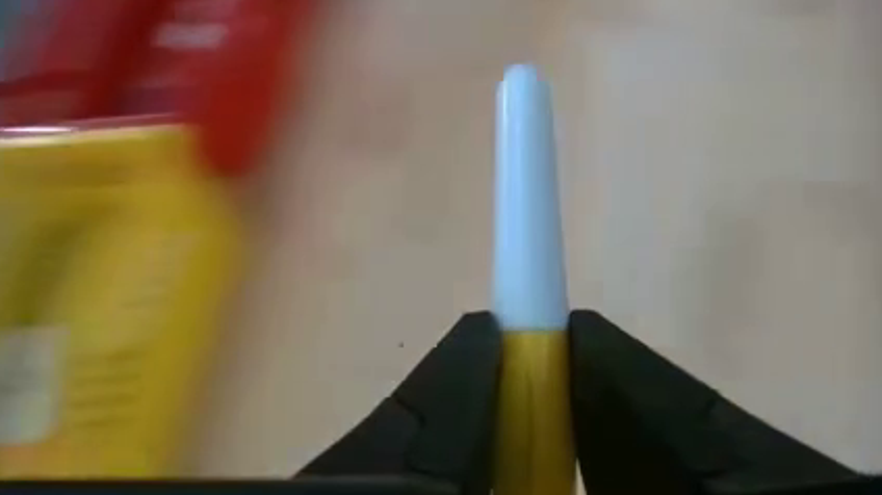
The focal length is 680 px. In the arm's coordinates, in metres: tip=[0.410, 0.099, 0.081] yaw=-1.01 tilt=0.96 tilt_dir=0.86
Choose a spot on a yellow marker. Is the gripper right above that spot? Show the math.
Yellow marker: pixel (529, 265)
Where the gripper would land: (536, 346)
Error right in the picture ≈ 0.003 m
Error up in the picture ≈ 0.009 m
Picture right, in the arm's axes = (cos(yaw), sin(yaw)) = (cos(-1.01), sin(-1.01)) = (0.532, -0.847)
Picture up, in the arm's axes = (-sin(yaw), cos(yaw)) = (0.847, 0.532)
Move = error right × picture right + error up × picture up = 0.003 × (0.532, -0.847) + 0.009 × (0.847, 0.532) = (0.009, 0.002) m
Goal = tip + move = (0.410, 0.099) + (0.009, 0.002) = (0.419, 0.101) m
Length of the move = √(0.009² + 0.002²) = 0.009 m
Lined up (within 0.02 m)? 0.009 < 0.02, so yes
